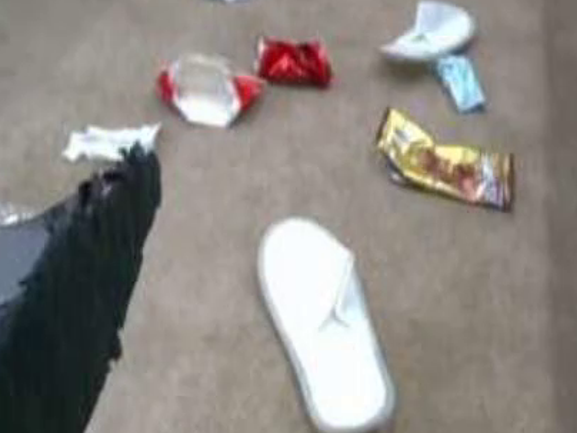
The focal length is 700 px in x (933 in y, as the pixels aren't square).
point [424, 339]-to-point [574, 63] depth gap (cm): 45.4
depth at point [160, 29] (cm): 122.7
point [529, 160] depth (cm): 100.0
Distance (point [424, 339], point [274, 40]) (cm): 59.6
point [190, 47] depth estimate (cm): 118.4
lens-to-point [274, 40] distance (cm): 122.2
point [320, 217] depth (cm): 89.4
